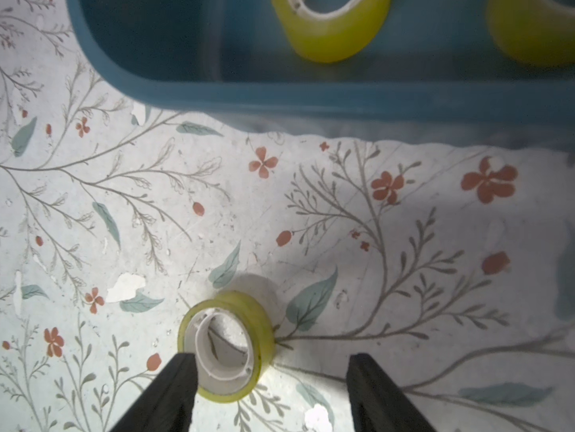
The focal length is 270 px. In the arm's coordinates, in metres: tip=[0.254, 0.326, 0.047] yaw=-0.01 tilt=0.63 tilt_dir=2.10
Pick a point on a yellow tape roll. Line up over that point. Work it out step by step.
Yellow tape roll: at (225, 384)
Where the gripper would land: (296, 339)
Gap right in the image: about -0.032 m
Gap up in the image: about -0.020 m
Image right, in the arm's axes = (cos(yaw), sin(yaw)) = (cos(-0.01), sin(-0.01)) = (1.000, -0.010)
Image up, in the arm's axes = (-sin(yaw), cos(yaw)) = (0.010, 1.000)
Move = gap right * image right + gap up * image up = -0.032 * (1.000, -0.010) + (-0.020) * (0.010, 1.000) = (-0.032, -0.020) m
New position = tip + move = (0.254, 0.326) + (-0.032, -0.020) = (0.222, 0.306) m
Distance to move = sqrt((-0.032)^2 + (-0.020)^2) = 0.038 m
Already lined up (within 0.02 m)? 0.038 >= 0.02, so no
